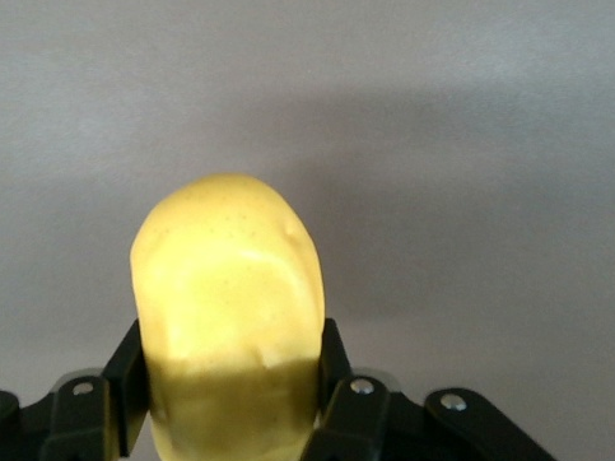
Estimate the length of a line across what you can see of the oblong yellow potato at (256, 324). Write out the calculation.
Real size ≈ 4.9 cm
Edges: (141, 340), (324, 316)
Apparent size = √((324 − 141)² + (340 − 316)²) = 185 px
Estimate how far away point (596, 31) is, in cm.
24.8
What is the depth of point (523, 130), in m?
0.253
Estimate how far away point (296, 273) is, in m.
0.124
